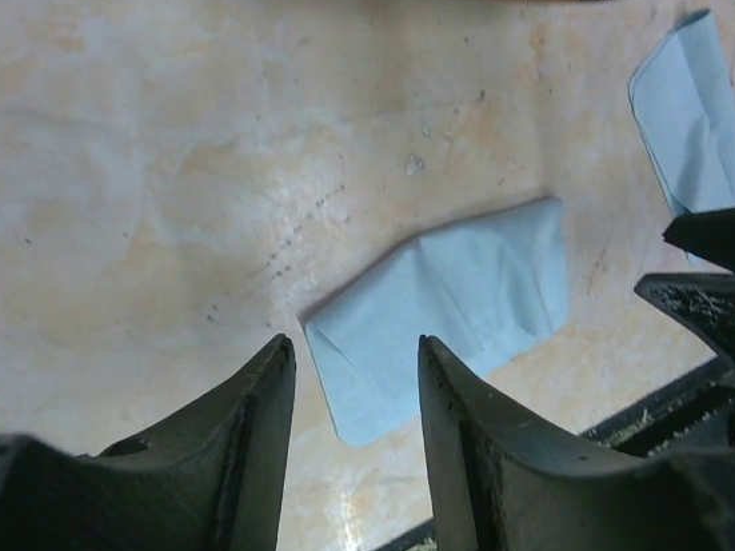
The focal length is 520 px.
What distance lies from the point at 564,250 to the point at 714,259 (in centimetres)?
6.4

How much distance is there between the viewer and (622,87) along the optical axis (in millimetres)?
263

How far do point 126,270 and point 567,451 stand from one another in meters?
0.137

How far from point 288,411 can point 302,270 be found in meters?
0.065

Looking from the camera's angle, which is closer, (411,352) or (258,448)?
(258,448)

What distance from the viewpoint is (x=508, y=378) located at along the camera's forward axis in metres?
0.258

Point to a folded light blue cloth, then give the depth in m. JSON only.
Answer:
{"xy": [454, 303], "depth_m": 0.228}

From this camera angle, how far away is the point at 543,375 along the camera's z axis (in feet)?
0.888

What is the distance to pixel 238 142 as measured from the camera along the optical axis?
0.170 m

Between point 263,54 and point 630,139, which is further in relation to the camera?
point 630,139

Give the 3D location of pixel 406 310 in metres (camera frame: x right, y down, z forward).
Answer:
(0.016, 0.014, 0.215)

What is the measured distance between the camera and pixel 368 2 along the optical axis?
18.5 cm

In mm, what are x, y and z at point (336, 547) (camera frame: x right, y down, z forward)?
(-13, 117, 221)

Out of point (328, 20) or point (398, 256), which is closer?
point (328, 20)

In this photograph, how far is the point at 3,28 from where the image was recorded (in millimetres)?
133

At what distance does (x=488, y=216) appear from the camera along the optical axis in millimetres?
228

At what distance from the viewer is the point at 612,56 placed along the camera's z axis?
255 mm

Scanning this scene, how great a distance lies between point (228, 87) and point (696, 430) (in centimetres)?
37.7
